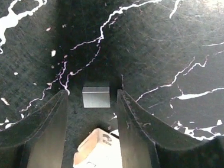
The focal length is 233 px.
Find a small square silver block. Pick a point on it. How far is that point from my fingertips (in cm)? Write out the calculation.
Where the fingertips would meet: pixel (92, 96), depth ≈ 14.9 cm
Small square silver block: pixel (95, 97), depth ≈ 14.7 cm
Ahead = object depth − fingertip depth = 14.7 − 14.9 = -0.2 cm
Right of the fingertips ≈ 0.3 cm
Down from the fingertips ≈ 0.0 cm
Straight-line distance = √(ahead² + right² + down²) = √((-0.2)² + 0.3² + 0.0²) = 0.4 cm
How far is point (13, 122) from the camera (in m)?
0.171
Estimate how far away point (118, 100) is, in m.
0.139
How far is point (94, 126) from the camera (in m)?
0.167
